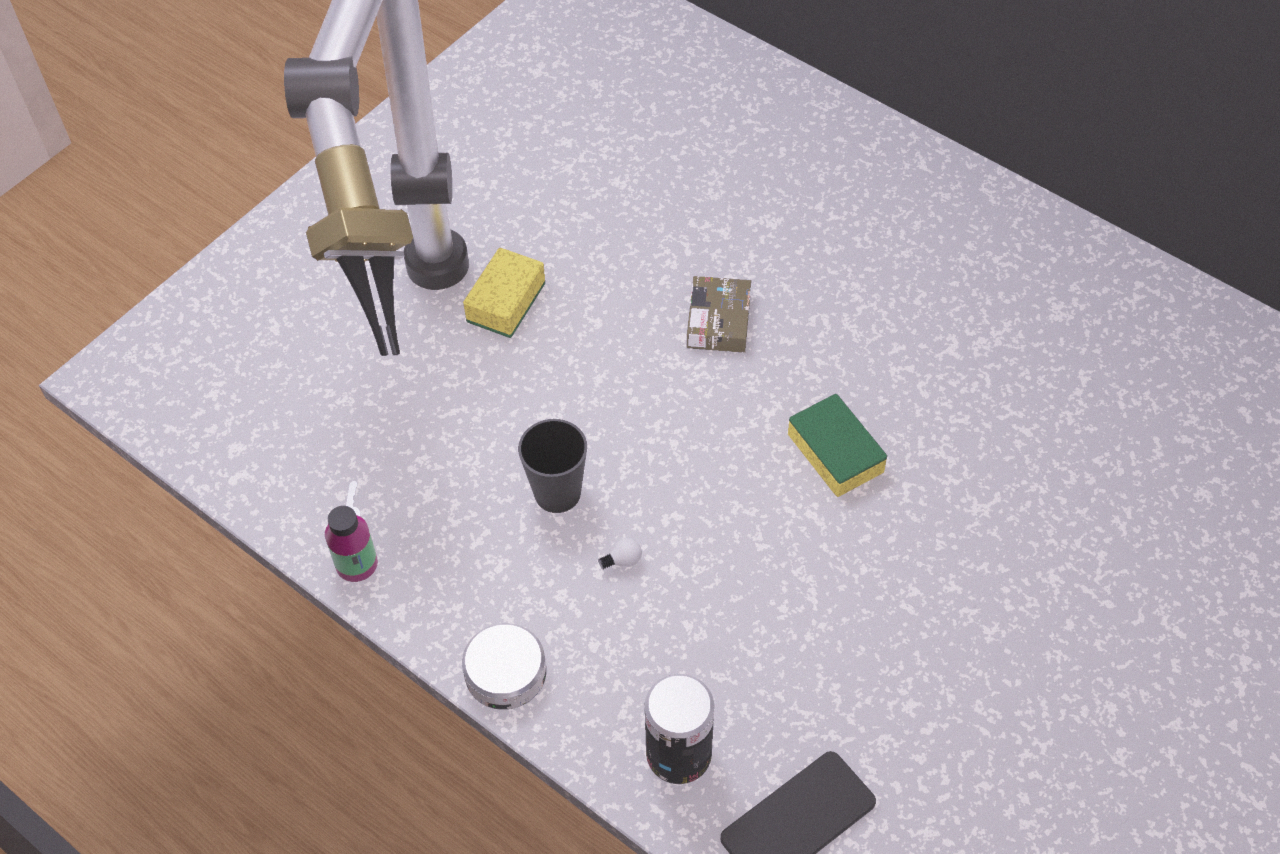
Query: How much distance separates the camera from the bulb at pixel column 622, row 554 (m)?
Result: 1.75 metres
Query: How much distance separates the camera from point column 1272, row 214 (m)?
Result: 1.86 metres
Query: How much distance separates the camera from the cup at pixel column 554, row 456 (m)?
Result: 1.81 metres
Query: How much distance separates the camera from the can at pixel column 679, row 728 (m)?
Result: 1.53 metres
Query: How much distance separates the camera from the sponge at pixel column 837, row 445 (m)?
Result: 1.81 metres
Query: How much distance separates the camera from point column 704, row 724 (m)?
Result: 1.54 metres
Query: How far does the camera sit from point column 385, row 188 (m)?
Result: 2.08 metres
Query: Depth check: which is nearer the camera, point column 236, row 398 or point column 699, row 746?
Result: Point column 699, row 746
